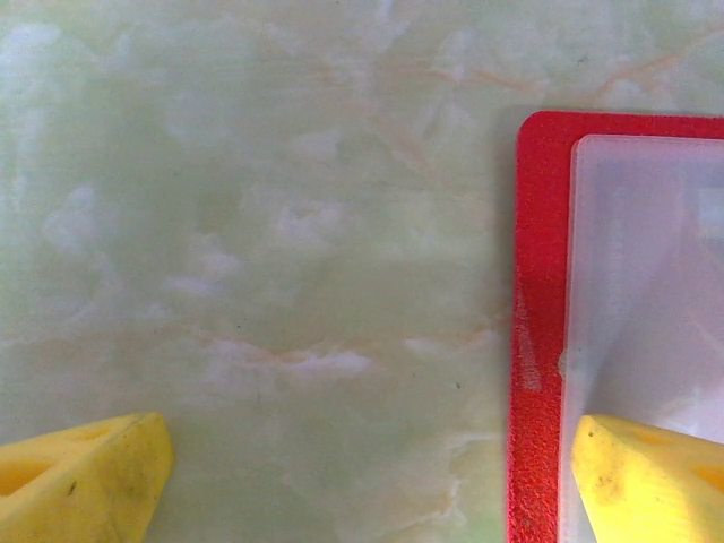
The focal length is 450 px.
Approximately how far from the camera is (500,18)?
103mm

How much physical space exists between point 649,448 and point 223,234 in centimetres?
9.0

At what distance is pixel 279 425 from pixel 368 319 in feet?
0.10

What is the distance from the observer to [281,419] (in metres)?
0.10

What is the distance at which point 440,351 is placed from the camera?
0.10 m

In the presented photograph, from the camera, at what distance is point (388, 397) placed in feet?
0.32

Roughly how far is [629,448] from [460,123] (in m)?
0.07

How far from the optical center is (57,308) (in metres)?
0.10

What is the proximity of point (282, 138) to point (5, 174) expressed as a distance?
6.1 cm

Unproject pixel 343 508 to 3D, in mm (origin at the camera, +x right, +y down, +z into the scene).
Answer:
(-4, 51, 95)

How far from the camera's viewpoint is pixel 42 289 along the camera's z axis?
9.5cm

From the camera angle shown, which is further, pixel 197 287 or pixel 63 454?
pixel 197 287

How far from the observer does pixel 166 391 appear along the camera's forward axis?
0.10 metres

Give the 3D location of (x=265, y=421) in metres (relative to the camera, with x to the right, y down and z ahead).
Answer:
(-0.021, 0.032, 0.096)

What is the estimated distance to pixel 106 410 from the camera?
3.71 inches

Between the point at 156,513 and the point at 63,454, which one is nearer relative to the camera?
the point at 63,454
